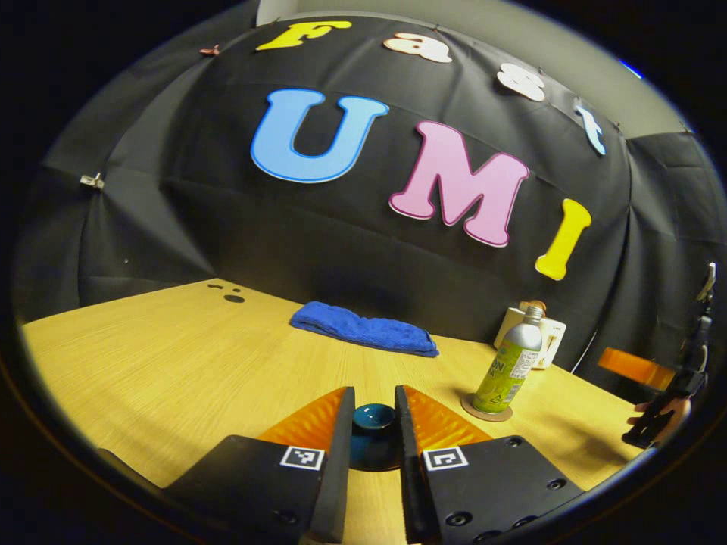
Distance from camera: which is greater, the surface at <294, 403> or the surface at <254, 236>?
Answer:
the surface at <254, 236>
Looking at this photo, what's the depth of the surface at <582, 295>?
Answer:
59.3cm
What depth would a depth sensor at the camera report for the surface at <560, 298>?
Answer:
60.6cm
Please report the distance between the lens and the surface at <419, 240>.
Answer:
59.2cm
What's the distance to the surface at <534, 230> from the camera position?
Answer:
57.7cm
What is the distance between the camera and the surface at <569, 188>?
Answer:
53.9cm
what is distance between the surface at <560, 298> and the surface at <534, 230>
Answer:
28.9cm
